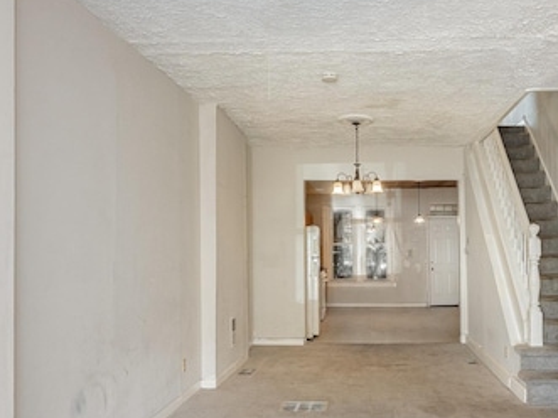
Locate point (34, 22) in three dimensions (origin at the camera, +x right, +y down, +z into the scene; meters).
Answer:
(-1.16, -0.89, 2.78)

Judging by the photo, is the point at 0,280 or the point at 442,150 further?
the point at 442,150

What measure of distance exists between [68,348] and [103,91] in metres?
1.53

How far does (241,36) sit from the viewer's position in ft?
11.6

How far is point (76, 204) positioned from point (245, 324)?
3633 mm

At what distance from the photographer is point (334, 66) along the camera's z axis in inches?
157

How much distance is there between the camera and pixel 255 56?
152 inches

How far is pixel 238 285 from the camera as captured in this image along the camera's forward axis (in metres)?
6.06

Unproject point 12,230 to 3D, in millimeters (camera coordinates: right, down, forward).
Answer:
(-1074, 96, 2314)

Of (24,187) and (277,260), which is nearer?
(24,187)

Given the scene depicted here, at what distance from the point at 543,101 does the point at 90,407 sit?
5833 mm

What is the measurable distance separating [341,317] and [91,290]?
7.73 m

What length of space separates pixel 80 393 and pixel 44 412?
1.01 feet

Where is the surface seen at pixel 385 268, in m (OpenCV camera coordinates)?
(2.74, 1.53, 12.75)

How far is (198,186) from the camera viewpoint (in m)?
5.10

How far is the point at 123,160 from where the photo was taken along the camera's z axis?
142 inches

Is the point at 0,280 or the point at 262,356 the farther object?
the point at 262,356

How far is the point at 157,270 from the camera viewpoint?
4093 mm

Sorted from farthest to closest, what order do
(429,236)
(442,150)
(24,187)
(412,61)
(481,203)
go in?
1. (429,236)
2. (442,150)
3. (481,203)
4. (412,61)
5. (24,187)

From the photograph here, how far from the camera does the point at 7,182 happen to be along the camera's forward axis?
7.50 ft

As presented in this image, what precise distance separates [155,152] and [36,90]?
1410 mm

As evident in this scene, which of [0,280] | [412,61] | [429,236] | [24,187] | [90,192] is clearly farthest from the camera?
[429,236]

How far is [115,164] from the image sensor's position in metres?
3.48
